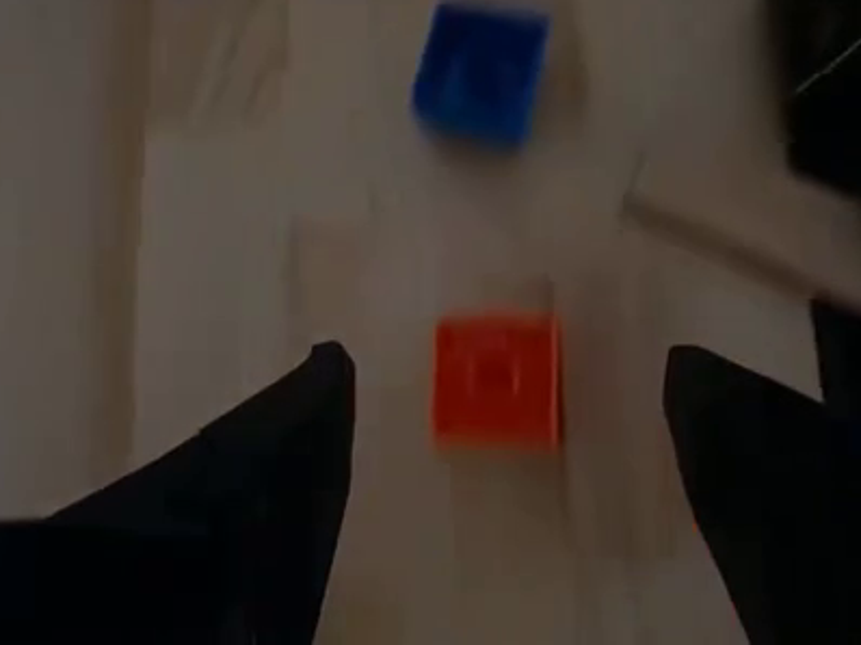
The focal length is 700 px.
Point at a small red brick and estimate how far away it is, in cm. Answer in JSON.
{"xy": [496, 382], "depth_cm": 17.7}
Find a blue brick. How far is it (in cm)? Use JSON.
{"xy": [483, 70], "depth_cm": 19.4}
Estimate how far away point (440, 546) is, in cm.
19.2
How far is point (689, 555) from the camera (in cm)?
18.7
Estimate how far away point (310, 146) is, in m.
0.217
